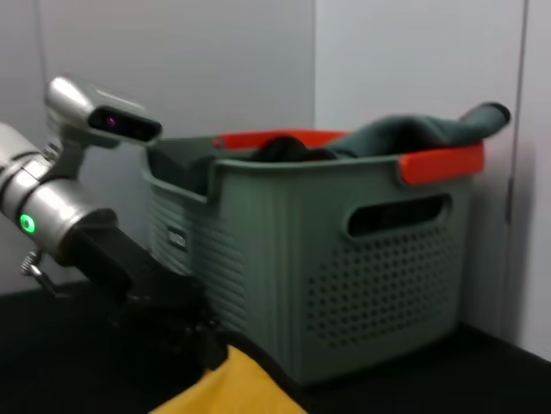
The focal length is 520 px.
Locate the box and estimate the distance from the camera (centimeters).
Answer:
(344, 260), 42.8 centimeters

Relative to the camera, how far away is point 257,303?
0.427 meters

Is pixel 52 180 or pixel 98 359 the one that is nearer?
pixel 52 180

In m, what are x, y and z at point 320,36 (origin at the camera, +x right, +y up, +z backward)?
(0.061, 0.269, -0.823)

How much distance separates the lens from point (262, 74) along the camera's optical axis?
0.811 m

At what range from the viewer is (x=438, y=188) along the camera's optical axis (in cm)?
46.2

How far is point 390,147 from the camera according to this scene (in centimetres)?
45.3

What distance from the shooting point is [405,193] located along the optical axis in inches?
17.24

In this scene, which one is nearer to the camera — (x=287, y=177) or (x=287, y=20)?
(x=287, y=177)

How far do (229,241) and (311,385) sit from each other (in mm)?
141

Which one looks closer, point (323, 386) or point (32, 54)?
point (323, 386)

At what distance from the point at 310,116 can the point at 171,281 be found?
0.521 metres

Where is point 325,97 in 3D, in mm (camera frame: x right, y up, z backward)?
(70, 178, -837)

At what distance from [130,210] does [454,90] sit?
46.0 centimetres

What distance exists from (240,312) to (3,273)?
402mm

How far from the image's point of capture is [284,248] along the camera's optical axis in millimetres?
402

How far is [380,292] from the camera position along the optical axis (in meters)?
0.462

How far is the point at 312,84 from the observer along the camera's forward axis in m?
0.858
